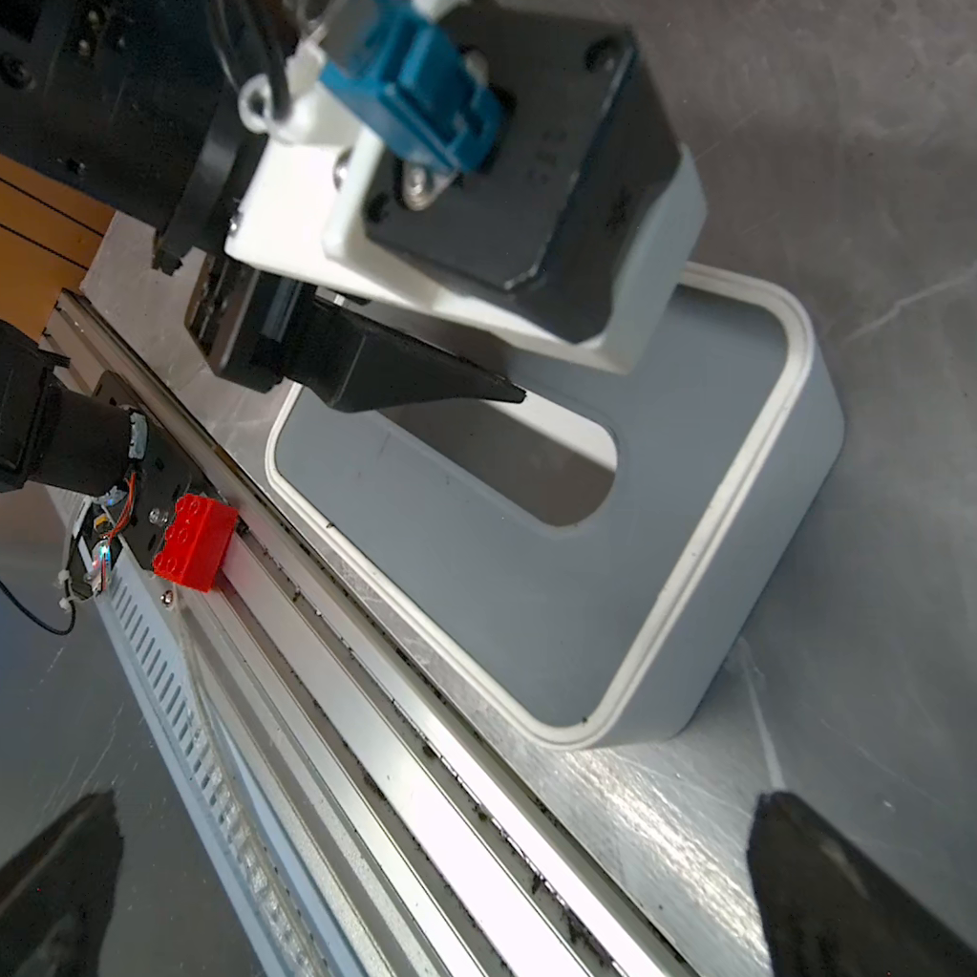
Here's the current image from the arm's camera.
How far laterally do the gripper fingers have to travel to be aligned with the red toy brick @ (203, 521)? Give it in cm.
Approximately 13.6 centimeters to the left.
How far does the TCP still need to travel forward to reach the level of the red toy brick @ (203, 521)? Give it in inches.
9.9 inches or so.
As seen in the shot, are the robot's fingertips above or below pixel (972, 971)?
In the shot, the robot's fingertips are above pixel (972, 971).
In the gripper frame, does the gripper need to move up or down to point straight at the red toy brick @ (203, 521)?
The gripper should go down.
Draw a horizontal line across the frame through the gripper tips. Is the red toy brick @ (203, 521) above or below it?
The red toy brick @ (203, 521) appears above the gripper tips in the frame.
